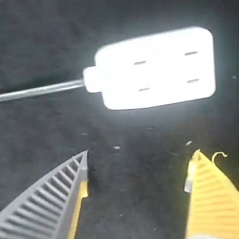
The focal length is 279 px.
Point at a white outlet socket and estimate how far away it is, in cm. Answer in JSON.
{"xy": [153, 68], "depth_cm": 12.1}
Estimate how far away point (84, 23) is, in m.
0.14
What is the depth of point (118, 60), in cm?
12.0
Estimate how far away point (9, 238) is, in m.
0.08
